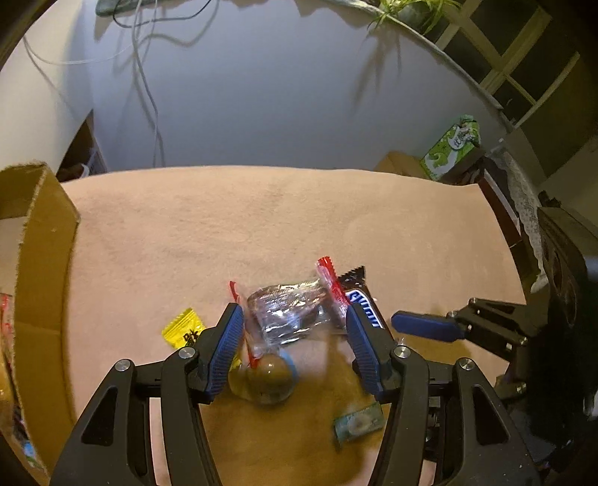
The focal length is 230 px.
the spot at pixel (108, 156) camera depth = 468 mm
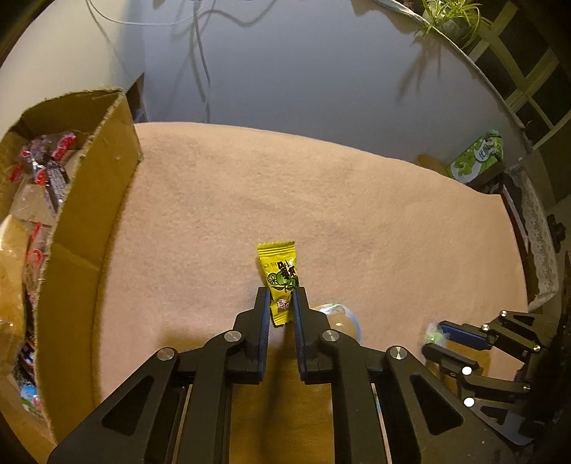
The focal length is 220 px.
the spot at pixel (406, 93) camera depth = 435 mm
